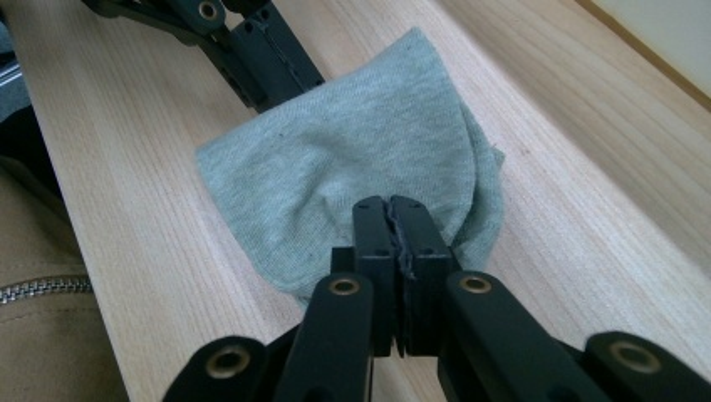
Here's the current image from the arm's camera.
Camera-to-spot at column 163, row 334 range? 125 mm
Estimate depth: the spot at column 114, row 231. 140 mm
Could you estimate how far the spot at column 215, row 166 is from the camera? 102 mm
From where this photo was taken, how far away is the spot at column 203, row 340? 123 mm
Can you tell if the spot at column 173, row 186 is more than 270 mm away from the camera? Nope
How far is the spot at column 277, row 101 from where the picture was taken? 121 mm
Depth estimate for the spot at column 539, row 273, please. 116 mm
